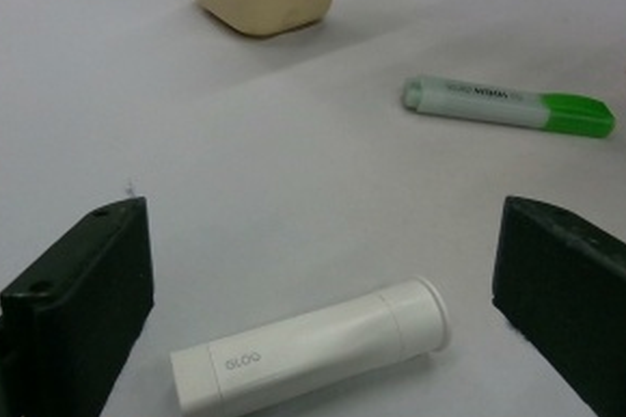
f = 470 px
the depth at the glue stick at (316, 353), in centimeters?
13.9 centimeters
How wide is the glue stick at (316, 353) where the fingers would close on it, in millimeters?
22 millimeters
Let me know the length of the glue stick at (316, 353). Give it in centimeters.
8.6 centimeters
